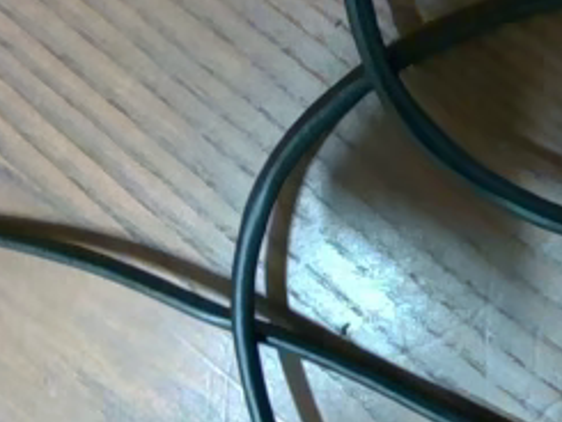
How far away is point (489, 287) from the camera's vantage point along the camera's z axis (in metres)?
0.133

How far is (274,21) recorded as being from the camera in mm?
137

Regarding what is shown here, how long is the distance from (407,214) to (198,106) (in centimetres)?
4.6

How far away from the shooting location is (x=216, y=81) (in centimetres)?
14.5

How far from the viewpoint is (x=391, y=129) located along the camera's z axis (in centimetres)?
13.3

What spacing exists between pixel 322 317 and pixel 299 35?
55 millimetres

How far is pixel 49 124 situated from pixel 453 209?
3.42 inches

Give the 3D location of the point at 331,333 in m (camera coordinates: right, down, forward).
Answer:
(0.011, 0.025, 0.150)

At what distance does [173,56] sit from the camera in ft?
0.484

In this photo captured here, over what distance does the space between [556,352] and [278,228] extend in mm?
58

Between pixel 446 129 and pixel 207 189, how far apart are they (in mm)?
51

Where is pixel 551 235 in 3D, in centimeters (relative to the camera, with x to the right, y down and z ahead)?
(4.8, 0.4, 12.5)

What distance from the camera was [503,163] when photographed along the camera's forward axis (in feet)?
0.412

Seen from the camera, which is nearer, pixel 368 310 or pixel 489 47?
pixel 489 47

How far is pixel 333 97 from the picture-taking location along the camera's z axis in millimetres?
134

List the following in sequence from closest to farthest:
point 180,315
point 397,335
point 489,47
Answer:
point 489,47
point 397,335
point 180,315

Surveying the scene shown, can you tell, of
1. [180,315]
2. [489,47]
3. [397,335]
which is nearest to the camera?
[489,47]

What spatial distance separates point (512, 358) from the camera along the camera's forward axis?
0.443ft

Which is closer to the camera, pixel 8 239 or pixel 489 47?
pixel 489 47

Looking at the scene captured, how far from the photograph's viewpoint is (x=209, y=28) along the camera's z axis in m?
0.143

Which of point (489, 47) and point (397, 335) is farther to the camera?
point (397, 335)

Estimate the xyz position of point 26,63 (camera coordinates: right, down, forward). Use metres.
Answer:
(-0.051, -0.030, 0.163)

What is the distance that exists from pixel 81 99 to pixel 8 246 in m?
0.041
